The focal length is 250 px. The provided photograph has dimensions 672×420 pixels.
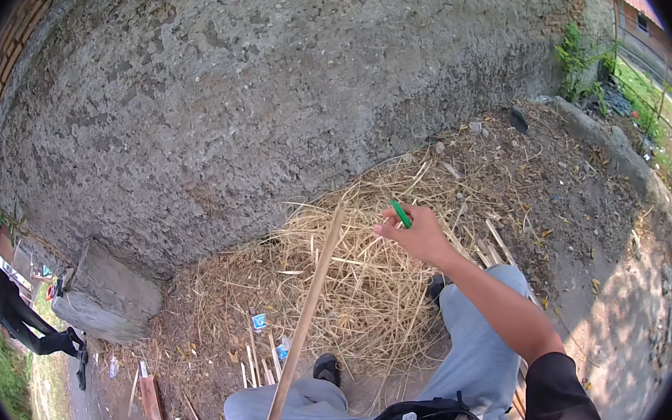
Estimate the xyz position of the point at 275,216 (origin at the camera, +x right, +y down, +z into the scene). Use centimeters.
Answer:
(-28.8, 3.3, 115.1)

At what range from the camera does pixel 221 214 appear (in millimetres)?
1023

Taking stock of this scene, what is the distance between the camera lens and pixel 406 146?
1.170 m

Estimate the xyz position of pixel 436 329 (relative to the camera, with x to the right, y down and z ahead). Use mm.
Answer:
(356, 424, 749)

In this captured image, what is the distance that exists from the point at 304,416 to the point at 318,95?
961 mm

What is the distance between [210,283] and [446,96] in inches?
58.58

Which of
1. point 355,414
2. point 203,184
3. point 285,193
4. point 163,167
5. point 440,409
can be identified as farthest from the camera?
point 285,193

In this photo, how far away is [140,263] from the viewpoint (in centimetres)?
98.7

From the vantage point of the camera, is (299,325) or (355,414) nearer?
(299,325)

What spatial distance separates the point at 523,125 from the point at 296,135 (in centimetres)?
128.3

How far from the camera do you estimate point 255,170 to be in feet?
3.154

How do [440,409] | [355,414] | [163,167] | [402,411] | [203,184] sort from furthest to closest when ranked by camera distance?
[203,184], [163,167], [355,414], [402,411], [440,409]

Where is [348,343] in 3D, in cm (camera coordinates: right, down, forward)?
(5.0, 49.4, 81.9)

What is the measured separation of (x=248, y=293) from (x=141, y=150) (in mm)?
753

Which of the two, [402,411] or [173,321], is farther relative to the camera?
[173,321]

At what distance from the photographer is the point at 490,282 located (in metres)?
0.306

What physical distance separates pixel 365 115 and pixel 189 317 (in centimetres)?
125.8

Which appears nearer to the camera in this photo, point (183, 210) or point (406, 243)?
point (406, 243)

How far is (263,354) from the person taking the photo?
871 mm

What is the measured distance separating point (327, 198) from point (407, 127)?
0.512m

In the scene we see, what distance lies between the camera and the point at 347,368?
0.753 metres

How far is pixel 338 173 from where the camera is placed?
44.62 inches

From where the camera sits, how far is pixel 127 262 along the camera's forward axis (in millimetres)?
922
